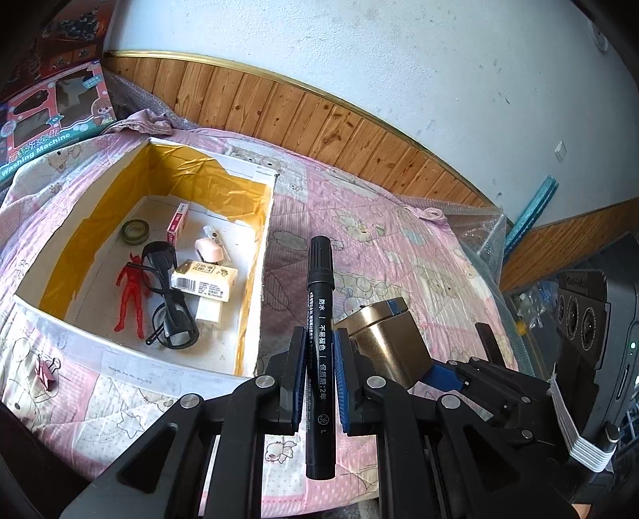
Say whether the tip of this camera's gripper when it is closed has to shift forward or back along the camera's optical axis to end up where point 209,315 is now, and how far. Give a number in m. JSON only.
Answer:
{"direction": "forward", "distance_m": 0.136}

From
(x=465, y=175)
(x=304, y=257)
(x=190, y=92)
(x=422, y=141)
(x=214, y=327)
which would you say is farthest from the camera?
(x=465, y=175)

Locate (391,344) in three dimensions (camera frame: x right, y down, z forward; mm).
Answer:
(38, 39, 122)

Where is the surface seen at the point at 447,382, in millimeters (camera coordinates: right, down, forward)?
(86, 75, 135)

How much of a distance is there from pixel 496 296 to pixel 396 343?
0.939 m

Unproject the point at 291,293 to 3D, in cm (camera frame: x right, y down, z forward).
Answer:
(-4.2, 3.5, 37.1)

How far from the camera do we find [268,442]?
0.704ft

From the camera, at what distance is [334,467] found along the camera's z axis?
8.5 centimetres

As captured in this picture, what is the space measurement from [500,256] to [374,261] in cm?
81.8

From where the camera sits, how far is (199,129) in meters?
0.576

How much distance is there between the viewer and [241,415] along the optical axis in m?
0.061

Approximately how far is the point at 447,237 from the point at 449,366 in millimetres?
813

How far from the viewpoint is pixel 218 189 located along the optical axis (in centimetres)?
36.0

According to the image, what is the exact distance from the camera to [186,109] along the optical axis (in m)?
0.534

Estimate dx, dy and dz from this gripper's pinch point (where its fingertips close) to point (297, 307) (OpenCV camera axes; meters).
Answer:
(-0.032, 0.020, 0.228)

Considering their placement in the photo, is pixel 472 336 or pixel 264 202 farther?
pixel 472 336

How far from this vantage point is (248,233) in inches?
16.15

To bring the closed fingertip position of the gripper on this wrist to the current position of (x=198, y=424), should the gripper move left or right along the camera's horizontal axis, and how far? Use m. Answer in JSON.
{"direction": "left", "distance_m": 0.037}

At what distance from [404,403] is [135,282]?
0.314 m

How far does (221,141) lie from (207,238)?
0.434 meters

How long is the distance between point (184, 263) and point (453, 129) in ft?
2.826

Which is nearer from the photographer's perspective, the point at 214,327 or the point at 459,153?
the point at 214,327

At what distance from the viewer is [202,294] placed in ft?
0.872

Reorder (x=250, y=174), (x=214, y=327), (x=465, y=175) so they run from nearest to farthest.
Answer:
(x=214, y=327) → (x=250, y=174) → (x=465, y=175)

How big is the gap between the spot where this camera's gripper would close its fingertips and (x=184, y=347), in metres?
0.187

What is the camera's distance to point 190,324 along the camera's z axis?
0.248 metres

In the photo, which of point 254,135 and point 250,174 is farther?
point 254,135
